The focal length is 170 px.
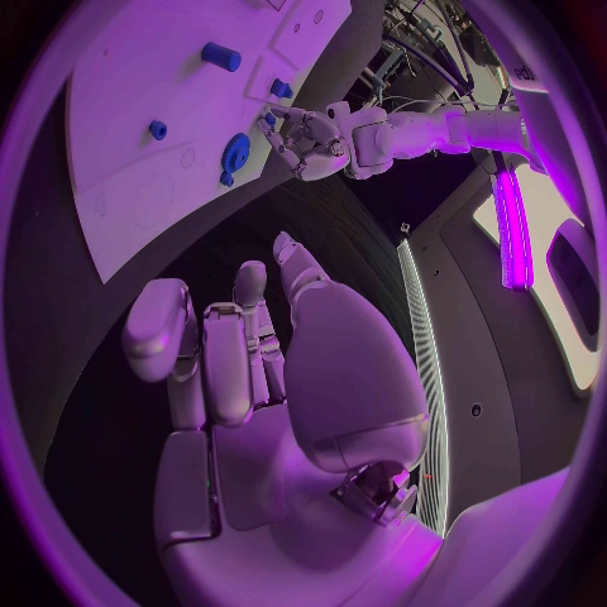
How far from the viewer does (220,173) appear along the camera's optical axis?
0.700 feet

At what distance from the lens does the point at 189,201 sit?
18.4cm

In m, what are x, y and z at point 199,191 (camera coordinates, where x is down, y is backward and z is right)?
(-0.123, -0.192, -0.138)

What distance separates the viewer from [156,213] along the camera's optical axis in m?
0.139

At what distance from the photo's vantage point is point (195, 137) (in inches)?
5.21

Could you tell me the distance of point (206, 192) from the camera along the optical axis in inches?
8.22

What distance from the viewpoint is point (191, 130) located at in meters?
0.122

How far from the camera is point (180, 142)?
0.119 meters

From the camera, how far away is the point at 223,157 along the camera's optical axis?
0.634 ft

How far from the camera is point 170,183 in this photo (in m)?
0.138
